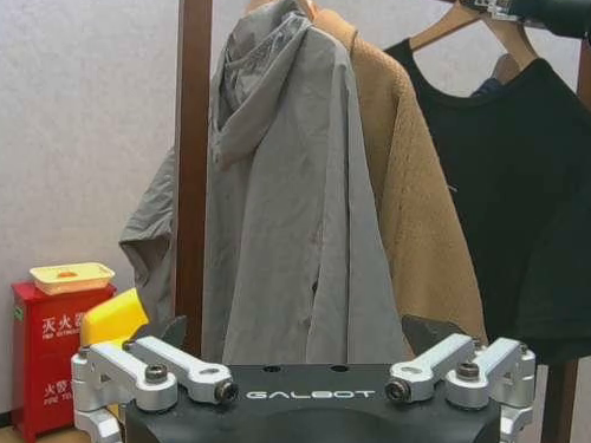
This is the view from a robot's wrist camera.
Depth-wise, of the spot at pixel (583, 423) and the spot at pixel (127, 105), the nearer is the spot at pixel (583, 423).
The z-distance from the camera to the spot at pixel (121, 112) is 1.70 m.
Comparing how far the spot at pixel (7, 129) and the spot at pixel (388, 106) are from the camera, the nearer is the spot at pixel (388, 106).
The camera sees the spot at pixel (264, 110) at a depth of 0.53 m.
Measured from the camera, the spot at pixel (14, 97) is 1.40 m away.
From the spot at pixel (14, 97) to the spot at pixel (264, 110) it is 1.35 m.
